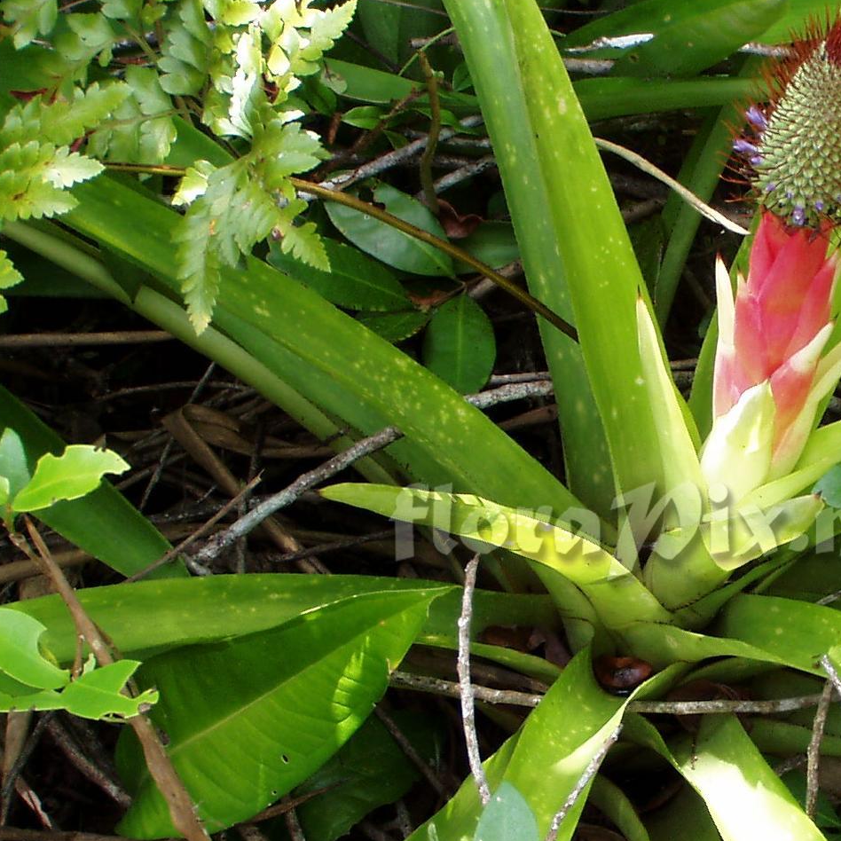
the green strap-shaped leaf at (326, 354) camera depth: 0.784 meters
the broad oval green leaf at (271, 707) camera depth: 0.760 meters
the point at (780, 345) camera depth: 0.756 meters
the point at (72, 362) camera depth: 0.985 meters
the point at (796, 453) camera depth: 0.789 meters
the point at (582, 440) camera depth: 0.901 meters
